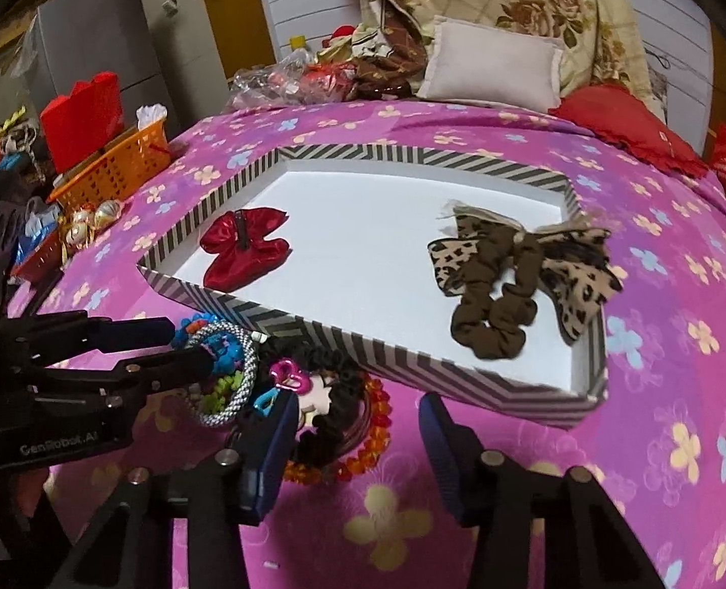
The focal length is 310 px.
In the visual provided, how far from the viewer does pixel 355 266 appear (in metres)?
0.220

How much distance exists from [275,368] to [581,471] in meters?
0.144

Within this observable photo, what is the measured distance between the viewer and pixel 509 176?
256 millimetres

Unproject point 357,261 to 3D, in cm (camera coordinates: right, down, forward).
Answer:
(-0.4, -2.4, 22.4)

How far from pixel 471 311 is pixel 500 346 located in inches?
0.97

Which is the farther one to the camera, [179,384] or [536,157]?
[536,157]

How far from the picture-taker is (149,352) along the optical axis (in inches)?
7.34

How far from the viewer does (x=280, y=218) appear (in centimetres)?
27.2

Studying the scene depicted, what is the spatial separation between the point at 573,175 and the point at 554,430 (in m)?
0.333

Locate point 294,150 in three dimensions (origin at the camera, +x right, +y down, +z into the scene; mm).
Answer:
(-80, -175, 338)

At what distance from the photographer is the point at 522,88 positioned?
60.8 cm

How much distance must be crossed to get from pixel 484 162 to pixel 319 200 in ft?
0.543

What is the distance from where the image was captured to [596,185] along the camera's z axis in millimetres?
288

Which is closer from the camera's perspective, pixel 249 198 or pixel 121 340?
pixel 121 340

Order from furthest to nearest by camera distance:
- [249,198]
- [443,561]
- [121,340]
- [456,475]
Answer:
[249,198] → [121,340] → [443,561] → [456,475]

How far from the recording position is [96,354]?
0.199 meters

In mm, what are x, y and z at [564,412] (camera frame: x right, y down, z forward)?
(91, 51, 110)

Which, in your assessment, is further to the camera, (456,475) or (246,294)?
(246,294)

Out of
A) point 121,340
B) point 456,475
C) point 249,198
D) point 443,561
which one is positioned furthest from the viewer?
point 249,198

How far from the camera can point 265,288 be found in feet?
0.713

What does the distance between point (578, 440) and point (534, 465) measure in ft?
0.096

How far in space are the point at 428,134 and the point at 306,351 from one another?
401mm

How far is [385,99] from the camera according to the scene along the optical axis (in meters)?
0.777
